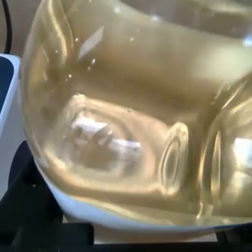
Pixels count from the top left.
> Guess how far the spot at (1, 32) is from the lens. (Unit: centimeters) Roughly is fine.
22 cm
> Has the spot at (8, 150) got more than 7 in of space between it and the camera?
No
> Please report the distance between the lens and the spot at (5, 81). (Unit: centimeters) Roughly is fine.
12 cm
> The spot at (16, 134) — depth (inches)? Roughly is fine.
5 in
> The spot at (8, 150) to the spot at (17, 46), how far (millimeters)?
143 mm
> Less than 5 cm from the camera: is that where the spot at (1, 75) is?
No
